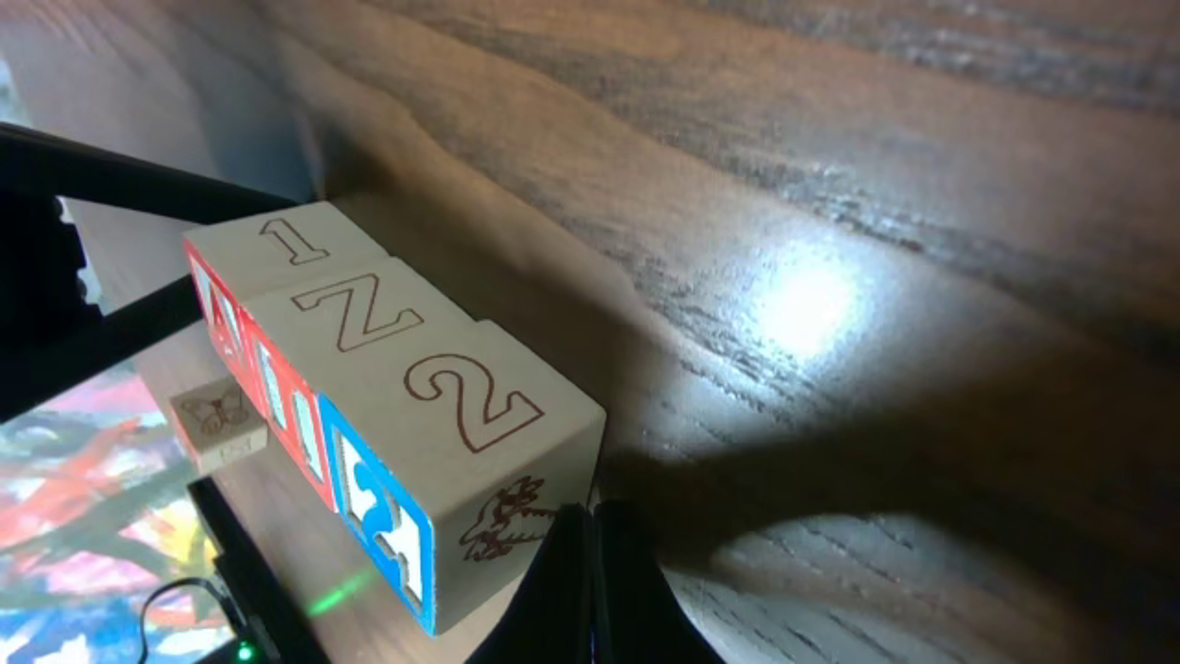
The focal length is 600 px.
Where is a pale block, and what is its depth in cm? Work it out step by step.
Position in the image: (224, 432)
Edges: (203, 386), (235, 458)
Apparent span = √((235 - 203)² + (458 - 386)²) = 79 px
Physical span ≈ 3.6 cm
Depth = focal length · physical span / apparent span = 600 · 3.6 / 79 = 27.3 cm
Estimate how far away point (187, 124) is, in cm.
19.4
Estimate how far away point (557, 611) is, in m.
0.064
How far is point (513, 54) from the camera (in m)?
0.075
